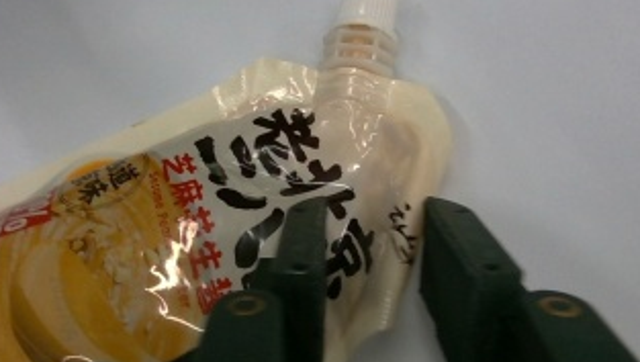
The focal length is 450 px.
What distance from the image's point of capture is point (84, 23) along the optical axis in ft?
0.540

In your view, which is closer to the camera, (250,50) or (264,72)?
(264,72)

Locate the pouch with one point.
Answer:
(158,268)

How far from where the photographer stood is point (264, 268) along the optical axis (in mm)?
85

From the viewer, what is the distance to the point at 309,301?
0.072 meters

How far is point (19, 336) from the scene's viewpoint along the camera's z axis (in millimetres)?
96

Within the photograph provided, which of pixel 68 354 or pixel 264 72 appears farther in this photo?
pixel 264 72

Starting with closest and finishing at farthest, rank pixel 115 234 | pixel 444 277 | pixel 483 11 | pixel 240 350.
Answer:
pixel 240 350 → pixel 444 277 → pixel 115 234 → pixel 483 11

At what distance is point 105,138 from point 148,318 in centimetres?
7.3

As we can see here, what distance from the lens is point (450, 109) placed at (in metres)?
0.131

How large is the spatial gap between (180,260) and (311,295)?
0.144ft

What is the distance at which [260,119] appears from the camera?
0.355ft

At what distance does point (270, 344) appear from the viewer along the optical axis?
0.198 ft

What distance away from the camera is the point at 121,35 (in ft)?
0.525

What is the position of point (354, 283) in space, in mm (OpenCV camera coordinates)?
(7, 21, 90)

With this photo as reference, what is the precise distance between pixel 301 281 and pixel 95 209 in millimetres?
66

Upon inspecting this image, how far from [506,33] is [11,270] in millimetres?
149

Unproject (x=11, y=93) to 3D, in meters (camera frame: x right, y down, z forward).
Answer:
(-0.107, -0.030, 0.159)
